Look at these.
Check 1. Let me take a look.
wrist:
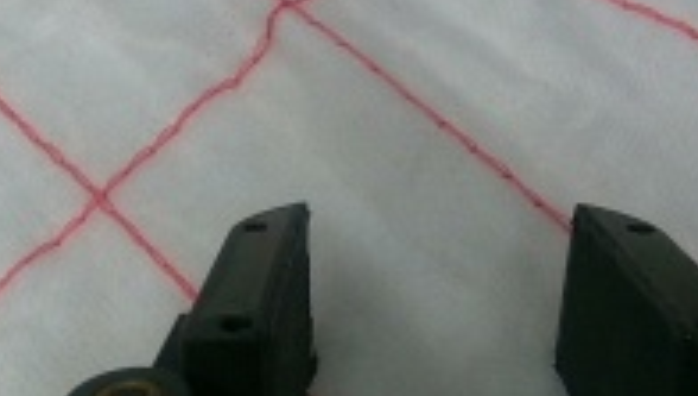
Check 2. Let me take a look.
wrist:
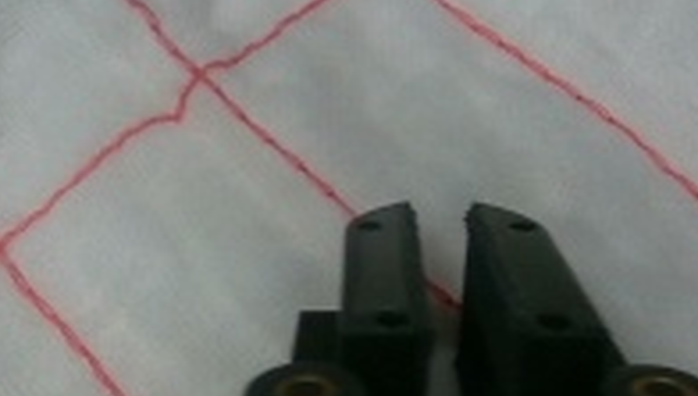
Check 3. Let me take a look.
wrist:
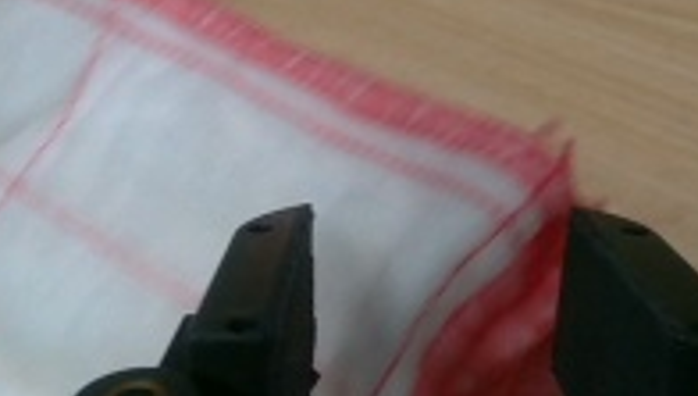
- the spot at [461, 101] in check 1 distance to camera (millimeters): 131
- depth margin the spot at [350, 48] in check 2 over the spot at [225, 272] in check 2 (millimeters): 21
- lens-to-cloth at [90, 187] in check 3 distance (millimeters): 158
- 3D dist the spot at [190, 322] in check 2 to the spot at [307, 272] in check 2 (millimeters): 19
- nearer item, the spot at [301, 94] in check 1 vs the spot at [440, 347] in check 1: spot at [440, 347] in check 1
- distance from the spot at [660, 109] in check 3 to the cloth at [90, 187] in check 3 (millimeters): 119
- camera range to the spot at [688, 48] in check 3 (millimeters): 170
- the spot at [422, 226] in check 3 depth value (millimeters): 135
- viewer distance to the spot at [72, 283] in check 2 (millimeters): 119
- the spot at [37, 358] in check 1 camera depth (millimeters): 117
